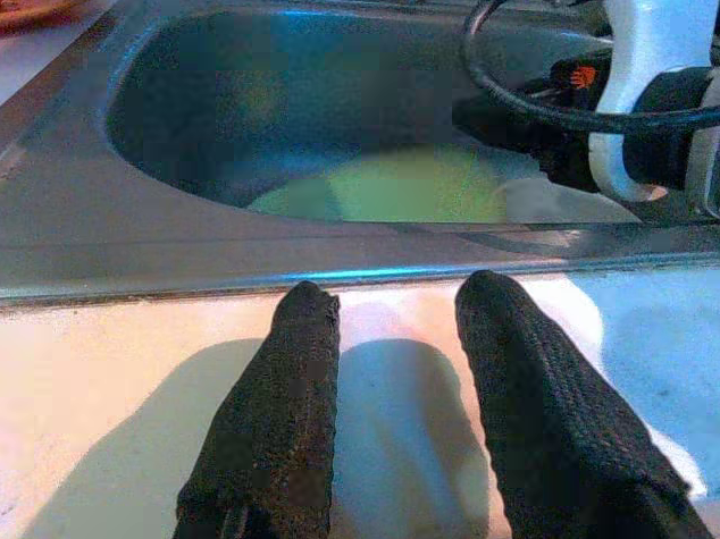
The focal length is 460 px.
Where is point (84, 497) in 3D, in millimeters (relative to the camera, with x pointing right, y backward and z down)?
(-54, -90, 45)

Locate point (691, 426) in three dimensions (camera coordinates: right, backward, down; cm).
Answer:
(8.5, -11.6, 4.0)

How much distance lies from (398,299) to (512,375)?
6.2 cm

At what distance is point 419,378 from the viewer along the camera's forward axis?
0.115m

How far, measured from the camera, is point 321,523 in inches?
2.65

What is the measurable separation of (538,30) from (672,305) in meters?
0.420

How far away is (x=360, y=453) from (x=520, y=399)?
0.044 m

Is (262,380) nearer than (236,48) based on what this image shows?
Yes

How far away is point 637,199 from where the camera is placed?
7.85 inches

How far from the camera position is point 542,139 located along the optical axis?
22.6 cm

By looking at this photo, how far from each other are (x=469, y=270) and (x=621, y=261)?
57 mm

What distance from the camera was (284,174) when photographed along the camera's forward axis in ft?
1.580

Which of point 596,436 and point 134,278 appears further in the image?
point 134,278

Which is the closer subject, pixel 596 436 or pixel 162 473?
pixel 596 436

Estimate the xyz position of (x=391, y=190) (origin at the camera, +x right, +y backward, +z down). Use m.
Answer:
(0.034, -0.510, -0.087)

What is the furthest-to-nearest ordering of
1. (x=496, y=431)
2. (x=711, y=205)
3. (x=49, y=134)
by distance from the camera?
(x=49, y=134) → (x=711, y=205) → (x=496, y=431)

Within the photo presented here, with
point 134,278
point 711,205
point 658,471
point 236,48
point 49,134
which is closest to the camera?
point 658,471

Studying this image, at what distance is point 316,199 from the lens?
47.9cm

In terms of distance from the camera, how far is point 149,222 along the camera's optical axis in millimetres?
146

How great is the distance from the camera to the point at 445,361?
0.393ft

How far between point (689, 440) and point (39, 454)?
0.150 metres

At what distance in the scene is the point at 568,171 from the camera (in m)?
0.226

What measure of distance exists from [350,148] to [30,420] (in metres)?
0.443
